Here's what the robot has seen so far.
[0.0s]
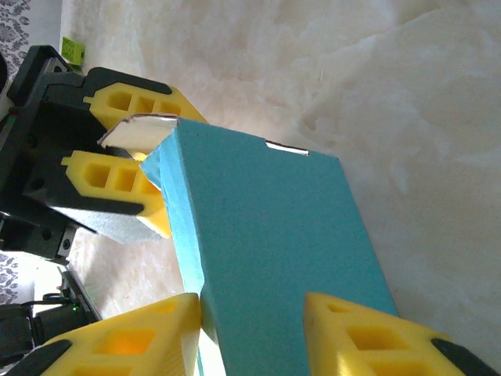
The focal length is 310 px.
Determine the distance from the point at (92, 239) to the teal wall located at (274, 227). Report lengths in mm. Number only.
449
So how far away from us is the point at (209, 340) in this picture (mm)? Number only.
90
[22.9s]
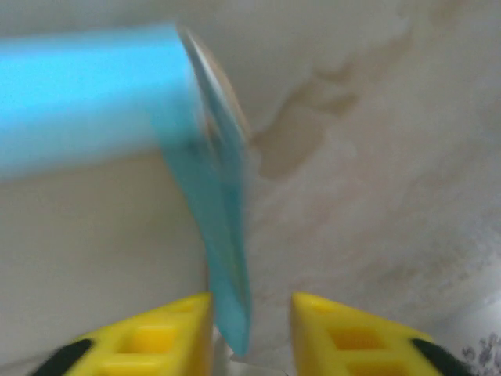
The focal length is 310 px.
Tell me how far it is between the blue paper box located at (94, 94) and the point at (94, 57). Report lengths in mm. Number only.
7
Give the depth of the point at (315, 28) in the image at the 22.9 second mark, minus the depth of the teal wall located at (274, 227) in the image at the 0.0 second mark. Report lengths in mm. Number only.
-45
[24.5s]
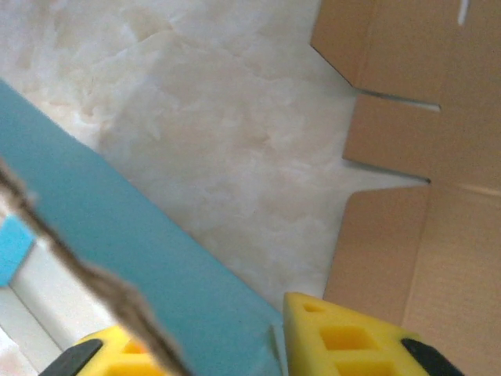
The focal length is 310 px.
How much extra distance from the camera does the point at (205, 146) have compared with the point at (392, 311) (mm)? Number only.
52
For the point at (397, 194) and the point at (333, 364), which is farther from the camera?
point at (397, 194)
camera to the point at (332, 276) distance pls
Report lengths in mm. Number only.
185
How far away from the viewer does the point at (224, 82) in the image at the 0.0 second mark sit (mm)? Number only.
262
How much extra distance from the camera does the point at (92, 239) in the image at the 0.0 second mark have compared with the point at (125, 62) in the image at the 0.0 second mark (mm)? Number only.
101
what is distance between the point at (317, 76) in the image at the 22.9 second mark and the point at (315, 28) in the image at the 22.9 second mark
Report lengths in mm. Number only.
13
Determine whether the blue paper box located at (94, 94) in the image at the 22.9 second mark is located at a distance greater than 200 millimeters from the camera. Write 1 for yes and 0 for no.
0
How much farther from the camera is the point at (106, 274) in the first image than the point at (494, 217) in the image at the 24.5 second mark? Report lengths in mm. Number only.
281
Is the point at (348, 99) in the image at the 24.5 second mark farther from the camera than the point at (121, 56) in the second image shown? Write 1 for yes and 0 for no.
1
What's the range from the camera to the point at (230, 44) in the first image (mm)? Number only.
254
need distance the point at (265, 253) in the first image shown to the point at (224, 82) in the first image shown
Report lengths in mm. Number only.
191
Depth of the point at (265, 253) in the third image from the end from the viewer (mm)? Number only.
112
